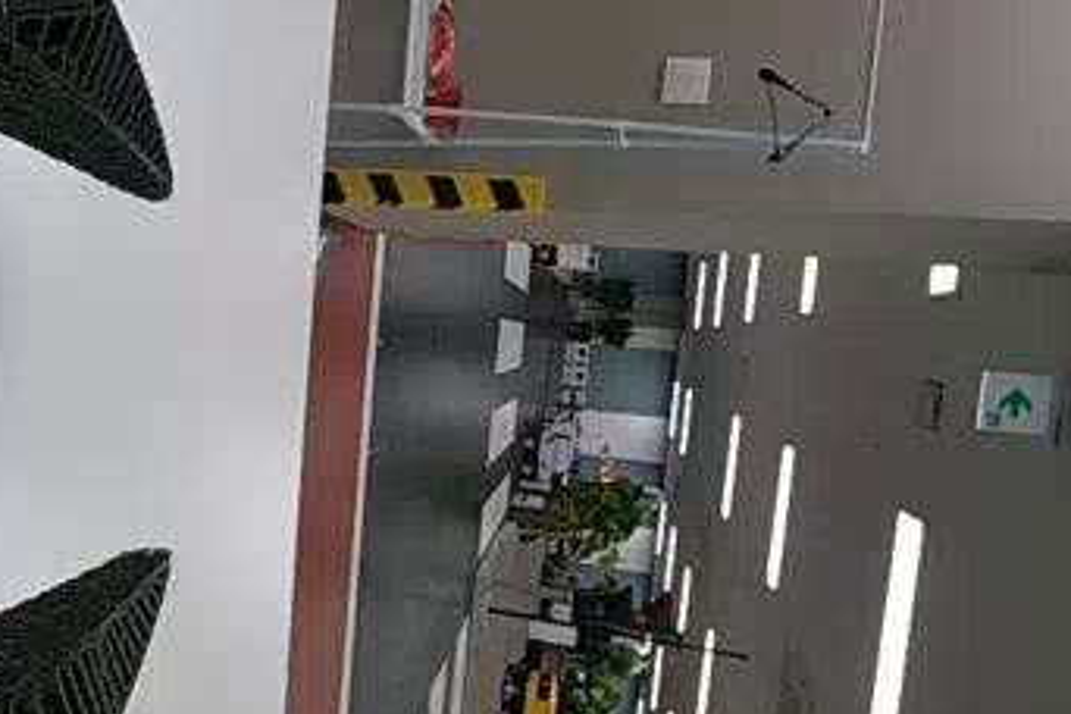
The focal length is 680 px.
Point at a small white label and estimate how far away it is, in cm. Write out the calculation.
Pixel: (1016, 402)
Opposite edges: (1013, 434), (1018, 375)
Apparent span = sqrt((1018 - 1013)**2 + (434 - 375)**2) = 59 px
True span ~ 22.2 cm
Depth = focal length * true span / apparent span = 680 * 22.2 / 59 = 255.9 cm
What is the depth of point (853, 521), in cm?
441.1
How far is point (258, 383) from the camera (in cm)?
43.4
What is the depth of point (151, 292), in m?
0.327
